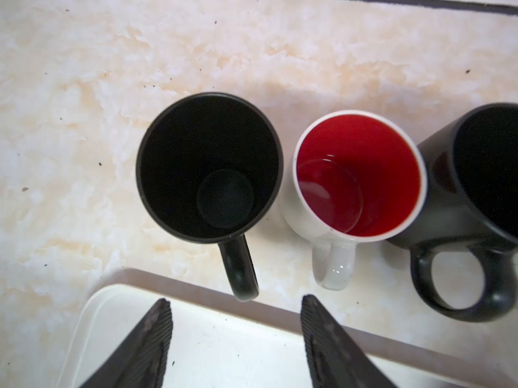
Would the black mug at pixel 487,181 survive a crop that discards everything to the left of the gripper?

Yes.

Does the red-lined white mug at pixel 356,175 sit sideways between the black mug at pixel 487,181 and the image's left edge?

Yes.

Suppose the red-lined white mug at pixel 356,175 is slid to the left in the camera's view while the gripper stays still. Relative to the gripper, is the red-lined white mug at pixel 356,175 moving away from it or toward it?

Toward it.

